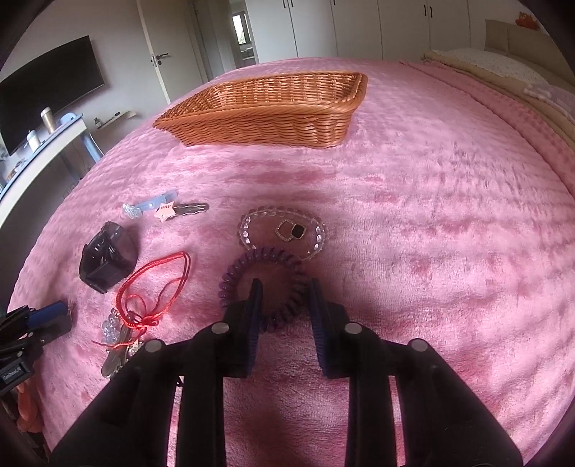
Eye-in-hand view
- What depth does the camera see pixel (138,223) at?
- 7.7 in
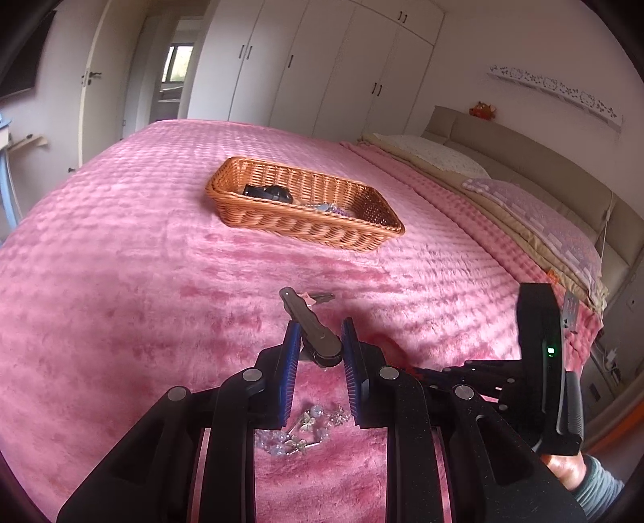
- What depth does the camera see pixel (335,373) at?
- 7.9 in
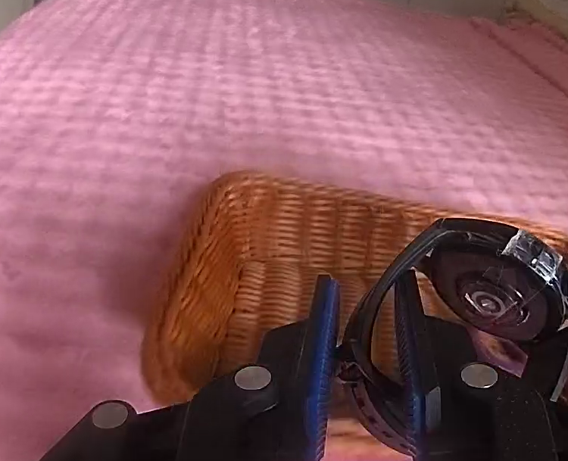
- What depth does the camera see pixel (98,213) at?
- 14.4 in
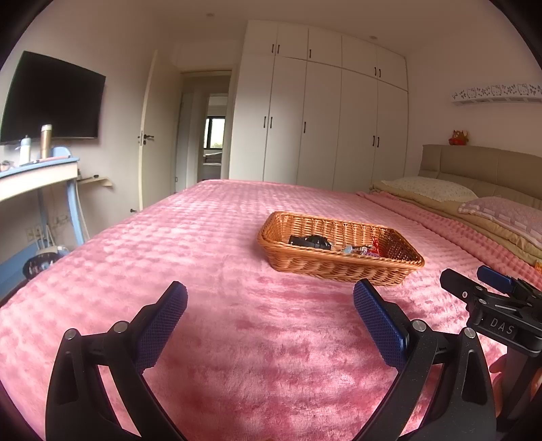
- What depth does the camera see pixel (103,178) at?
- 52.5 in
